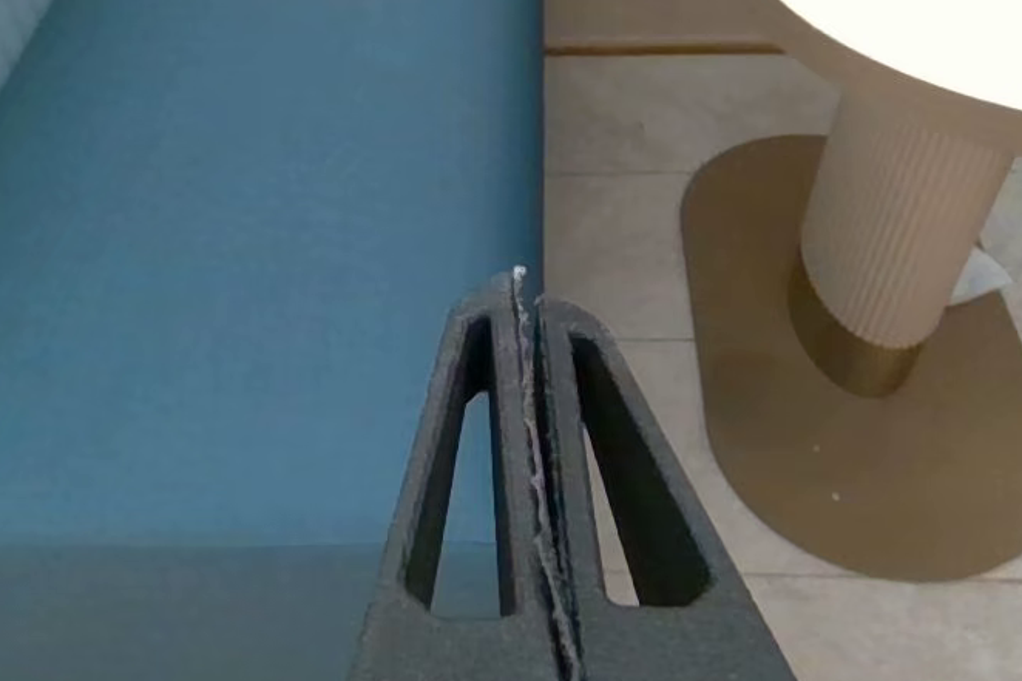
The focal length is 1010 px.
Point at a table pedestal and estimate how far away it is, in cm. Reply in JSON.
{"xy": [888, 448], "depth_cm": 115.2}
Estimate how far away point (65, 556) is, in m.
0.59
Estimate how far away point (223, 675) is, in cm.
71.7
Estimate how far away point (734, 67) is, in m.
1.64
